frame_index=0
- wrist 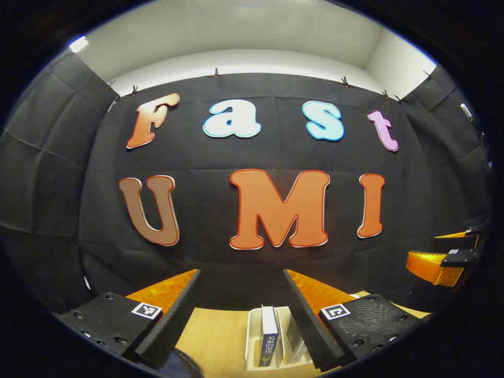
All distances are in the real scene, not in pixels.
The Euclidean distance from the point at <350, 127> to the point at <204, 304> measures 45.3 inches.
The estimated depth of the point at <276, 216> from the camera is 23.2 inches.
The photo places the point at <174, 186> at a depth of 23.2 inches.
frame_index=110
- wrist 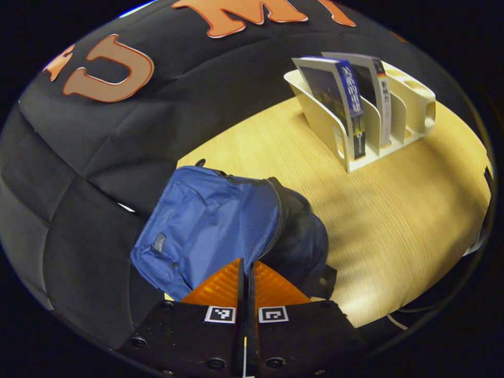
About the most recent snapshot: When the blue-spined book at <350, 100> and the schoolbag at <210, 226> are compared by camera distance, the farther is the schoolbag.
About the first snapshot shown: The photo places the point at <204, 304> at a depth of 22.9 inches.
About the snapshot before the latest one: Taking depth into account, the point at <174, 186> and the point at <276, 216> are 15.8 inches apart.
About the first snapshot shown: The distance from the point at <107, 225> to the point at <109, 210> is 3.1 inches.
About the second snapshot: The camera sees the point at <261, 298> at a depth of 3.2 inches.
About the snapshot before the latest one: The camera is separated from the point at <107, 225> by 21.7 inches.
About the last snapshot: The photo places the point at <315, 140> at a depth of 16.7 inches.
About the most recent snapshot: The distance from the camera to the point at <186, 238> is 12.0 inches.
